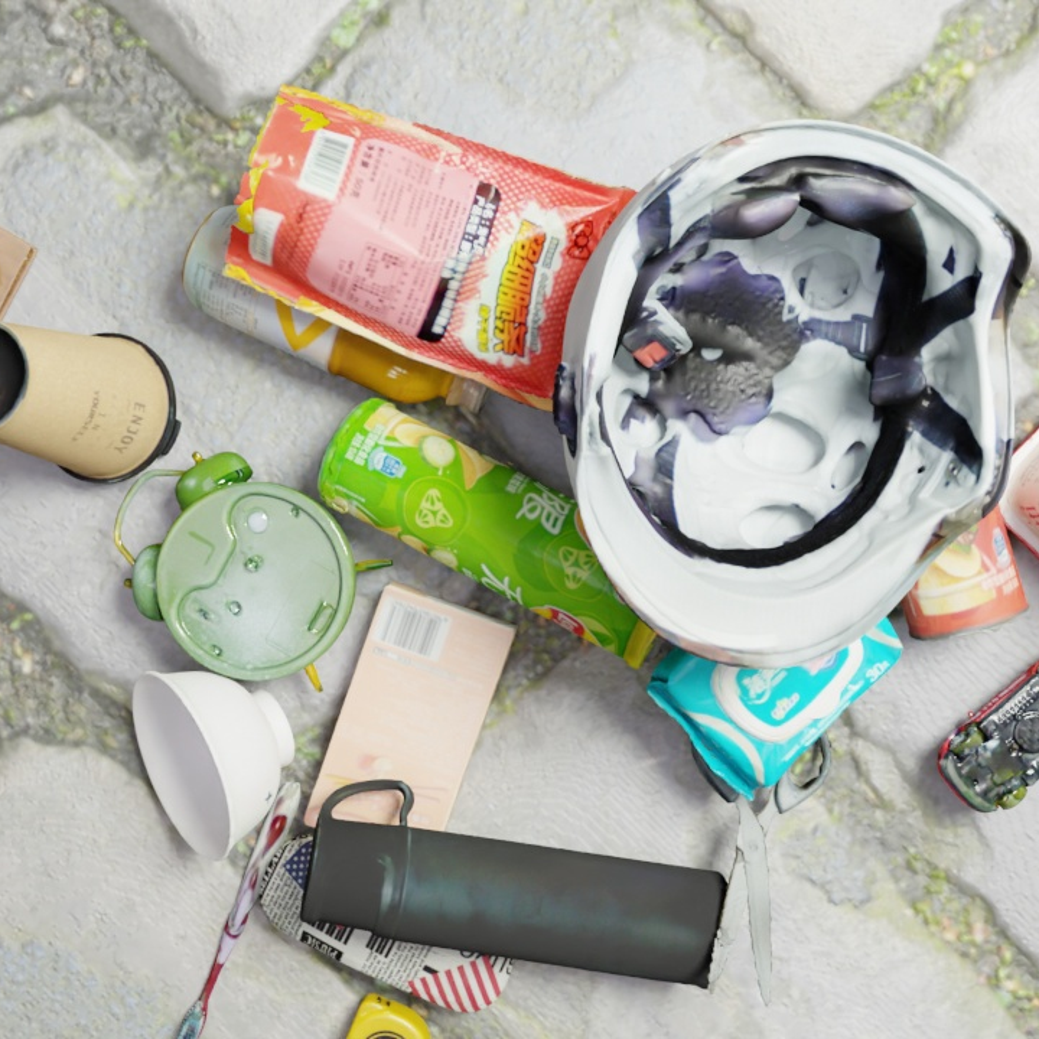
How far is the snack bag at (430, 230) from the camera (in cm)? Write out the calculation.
Edges: (246, 164), (574, 293)
Actual span across the line of sight: about 19.0 cm
Apparent span = sqrt((574 - 246)^2 + (293 - 164)^2) = 352 px
Focal length: about 1320 px
Distance = focal length * actual span / apparent span = 1320 * 19.0 / 352 = 71.2 cm
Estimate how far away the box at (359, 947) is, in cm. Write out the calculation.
Edges: (266, 864), (487, 1005)
Actual span across the line of sight: about 16.1 cm
Apparent span = sqrt((487 - 266)^2 + (1005 - 864)^2) = 262 px
Distance = focal length * actual span / apparent span = 1320 * 16.1 / 262 = 81.1 cm
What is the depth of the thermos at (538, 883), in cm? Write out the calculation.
Edges: (314, 845), (720, 923)
Actual span across the line of sight: about 24.1 cm
Apparent span = sqrt((720 - 314)^2 + (923 - 845)^2) = 413 px
Distance = focal length * actual span / apparent span = 1320 * 24.1 / 413 = 77.0 cm
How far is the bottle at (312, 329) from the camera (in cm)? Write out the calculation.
Edges: (205, 216), (476, 409)
Actual span across the line of sight: about 19.5 cm
Apparent span = sqrt((476 - 205)^2 + (409 - 216)^2) = 333 px
Distance = focal length * actual span / apparent span = 1320 * 19.5 / 333 = 77.3 cm
